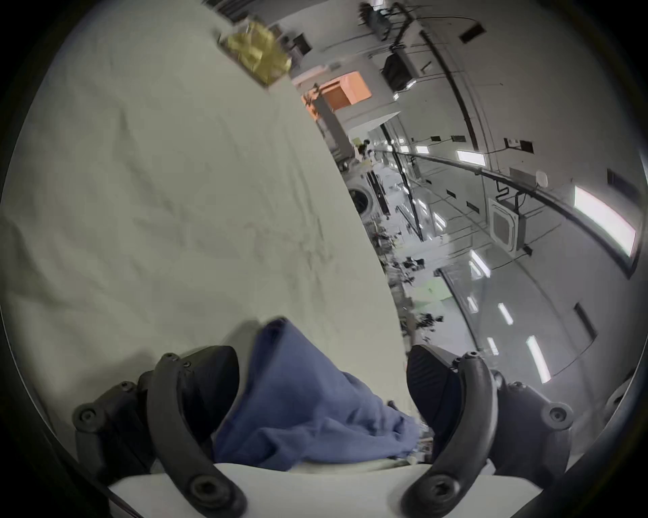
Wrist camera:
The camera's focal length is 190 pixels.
Question: Estimate the real-world distance between the spot at (185, 153) and the spot at (305, 200).
A: 21 cm
B: 40 cm
C: 148 cm
D: 77 cm
Answer: A

Question: What's the distance to the spot at (433, 315) from the camera position?
A: 118 cm
B: 456 cm
C: 232 cm
Answer: B

Question: How far off is the spot at (469, 228) from whoever took this picture?
A: 972 cm
B: 661 cm
C: 1429 cm
Answer: B

Question: What's the camera's distance to the spot at (185, 153)?
A: 15 cm
B: 23 cm
C: 10 cm
Answer: C

Question: The spot at (326, 272) — depth?
A: 47 cm
B: 29 cm
C: 125 cm
D: 76 cm
Answer: B

Question: Distance of the spot at (305, 200) from the lens?
A: 43 cm
B: 63 cm
C: 20 cm
D: 30 cm
Answer: D

Question: From this vantage point, how far off is the spot at (281, 311)?
A: 70 cm
B: 7 cm
C: 16 cm
D: 33 cm
Answer: C

Question: Along the viewing direction, how far away is the spot at (193, 200)?
A: 10 cm
B: 7 cm
Answer: A

